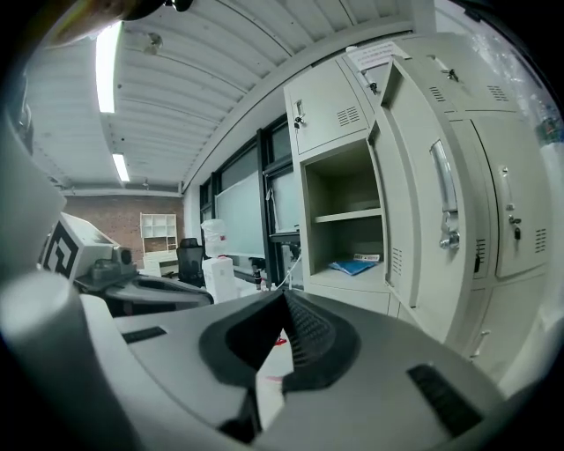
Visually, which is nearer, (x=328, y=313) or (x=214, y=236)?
(x=328, y=313)

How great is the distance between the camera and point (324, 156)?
0.43 meters

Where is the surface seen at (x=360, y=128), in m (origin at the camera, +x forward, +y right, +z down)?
(0.324, 0.236, -0.299)

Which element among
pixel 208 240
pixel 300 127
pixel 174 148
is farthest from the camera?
pixel 174 148

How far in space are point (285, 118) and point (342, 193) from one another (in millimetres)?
1451

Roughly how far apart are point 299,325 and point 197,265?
252.6 centimetres

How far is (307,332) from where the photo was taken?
0.236ft

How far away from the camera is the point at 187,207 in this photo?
131.60 inches

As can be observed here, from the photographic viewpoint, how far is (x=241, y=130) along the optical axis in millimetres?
1725

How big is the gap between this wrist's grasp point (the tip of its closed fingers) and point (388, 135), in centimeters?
33.8

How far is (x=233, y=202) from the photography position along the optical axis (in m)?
2.26

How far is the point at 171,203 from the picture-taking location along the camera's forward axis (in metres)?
3.37

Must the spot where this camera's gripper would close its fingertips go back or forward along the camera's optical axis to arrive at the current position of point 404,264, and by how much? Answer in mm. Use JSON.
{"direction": "forward", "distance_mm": 103}

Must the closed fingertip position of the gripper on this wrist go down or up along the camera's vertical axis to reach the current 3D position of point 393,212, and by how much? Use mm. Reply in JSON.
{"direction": "up", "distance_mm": 83}

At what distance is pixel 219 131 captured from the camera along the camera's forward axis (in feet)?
6.02

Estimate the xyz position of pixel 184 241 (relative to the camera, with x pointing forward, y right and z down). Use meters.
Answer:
(2.009, -1.739, 0.293)

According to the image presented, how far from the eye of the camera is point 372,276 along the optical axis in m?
0.37

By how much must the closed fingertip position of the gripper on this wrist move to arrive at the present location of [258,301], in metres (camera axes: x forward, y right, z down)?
(-0.024, -0.010, -0.001)

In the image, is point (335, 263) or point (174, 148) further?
point (174, 148)

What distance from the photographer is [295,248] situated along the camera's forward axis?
63.14 inches

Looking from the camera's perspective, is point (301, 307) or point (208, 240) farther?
point (208, 240)

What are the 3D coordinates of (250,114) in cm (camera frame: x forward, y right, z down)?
(143.7, -44.2, -146.8)

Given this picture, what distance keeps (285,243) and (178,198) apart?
394.4 centimetres

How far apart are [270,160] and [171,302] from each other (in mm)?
1895

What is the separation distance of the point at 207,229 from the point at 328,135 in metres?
1.53

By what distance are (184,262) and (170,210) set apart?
2523 millimetres

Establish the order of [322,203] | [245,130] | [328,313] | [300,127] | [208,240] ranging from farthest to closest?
1. [245,130]
2. [208,240]
3. [322,203]
4. [300,127]
5. [328,313]
